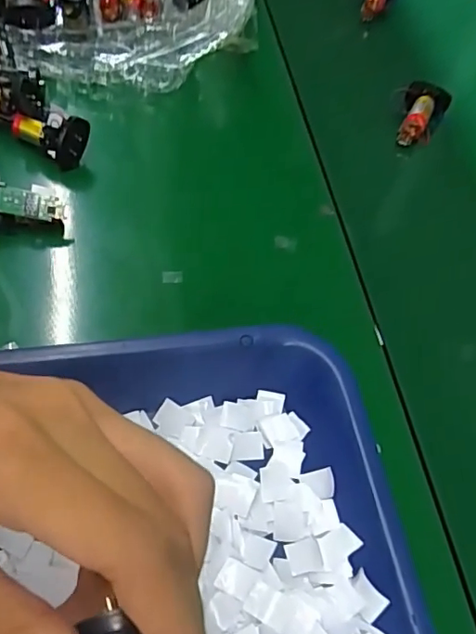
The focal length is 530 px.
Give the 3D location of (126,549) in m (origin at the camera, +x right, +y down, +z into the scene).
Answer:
(-0.025, 0.052, 0.110)

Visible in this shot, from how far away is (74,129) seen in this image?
360 millimetres

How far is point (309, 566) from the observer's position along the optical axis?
24.8cm

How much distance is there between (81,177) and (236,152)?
0.22 m

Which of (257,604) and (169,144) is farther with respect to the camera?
(169,144)

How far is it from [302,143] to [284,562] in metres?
0.42

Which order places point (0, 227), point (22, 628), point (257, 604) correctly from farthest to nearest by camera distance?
point (0, 227)
point (257, 604)
point (22, 628)

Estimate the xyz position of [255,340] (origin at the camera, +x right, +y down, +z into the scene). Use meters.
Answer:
(0.008, 0.013, 0.283)

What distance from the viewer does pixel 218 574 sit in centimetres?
23.3

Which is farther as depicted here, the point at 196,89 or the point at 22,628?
the point at 196,89

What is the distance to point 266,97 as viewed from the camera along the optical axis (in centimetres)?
52.2

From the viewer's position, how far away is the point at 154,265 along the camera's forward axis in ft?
2.15

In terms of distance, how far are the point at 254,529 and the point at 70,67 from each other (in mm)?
365

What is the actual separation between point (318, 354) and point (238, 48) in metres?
0.31

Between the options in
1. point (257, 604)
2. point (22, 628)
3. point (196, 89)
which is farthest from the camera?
point (196, 89)

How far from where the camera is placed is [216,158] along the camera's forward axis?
575 millimetres

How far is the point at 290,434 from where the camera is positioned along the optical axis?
0.934 feet

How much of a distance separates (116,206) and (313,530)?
18.01 inches

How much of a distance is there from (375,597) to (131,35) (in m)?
0.40

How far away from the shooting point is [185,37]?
0.41 m

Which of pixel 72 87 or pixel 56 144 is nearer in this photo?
pixel 56 144

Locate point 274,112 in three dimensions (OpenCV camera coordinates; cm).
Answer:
(3.1, -18.8, 53.2)

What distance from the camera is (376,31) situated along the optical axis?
0.54 metres
